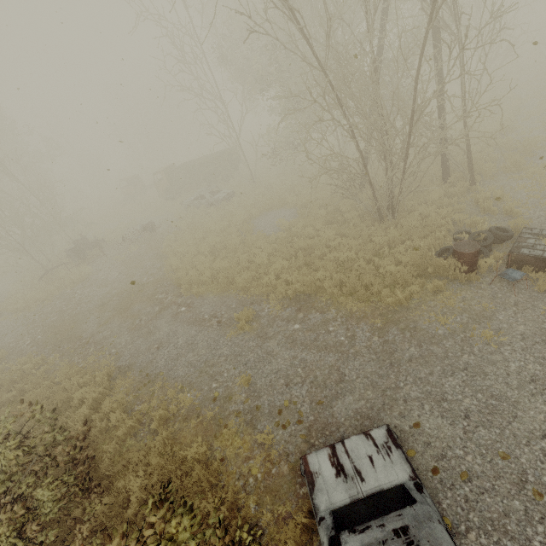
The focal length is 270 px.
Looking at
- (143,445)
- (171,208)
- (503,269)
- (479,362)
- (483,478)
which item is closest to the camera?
(483,478)

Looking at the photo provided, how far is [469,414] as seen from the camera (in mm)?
4859

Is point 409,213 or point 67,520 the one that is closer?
point 67,520

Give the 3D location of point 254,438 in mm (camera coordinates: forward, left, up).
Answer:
(5879, 395, -3555)

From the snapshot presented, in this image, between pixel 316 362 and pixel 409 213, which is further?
pixel 409 213

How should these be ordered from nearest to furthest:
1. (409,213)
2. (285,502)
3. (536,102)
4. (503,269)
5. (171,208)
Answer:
(285,502), (503,269), (409,213), (536,102), (171,208)

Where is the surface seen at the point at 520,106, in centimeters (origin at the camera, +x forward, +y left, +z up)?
(1705, -1548, 1041)

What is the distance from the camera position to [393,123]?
881 cm

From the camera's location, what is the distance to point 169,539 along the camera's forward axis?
119 inches

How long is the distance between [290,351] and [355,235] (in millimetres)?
5608

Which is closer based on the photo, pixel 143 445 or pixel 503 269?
pixel 143 445

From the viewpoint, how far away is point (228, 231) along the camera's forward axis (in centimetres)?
1456

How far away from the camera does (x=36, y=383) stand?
31.0 ft

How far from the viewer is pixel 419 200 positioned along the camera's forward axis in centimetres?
1145

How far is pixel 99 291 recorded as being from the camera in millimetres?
14609

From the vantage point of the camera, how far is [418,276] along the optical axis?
8.14 m

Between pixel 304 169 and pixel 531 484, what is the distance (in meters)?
16.9

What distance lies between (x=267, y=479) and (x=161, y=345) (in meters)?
5.77

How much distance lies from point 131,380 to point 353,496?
7130mm

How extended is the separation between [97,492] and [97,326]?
757 cm

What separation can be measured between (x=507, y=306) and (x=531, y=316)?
469 millimetres
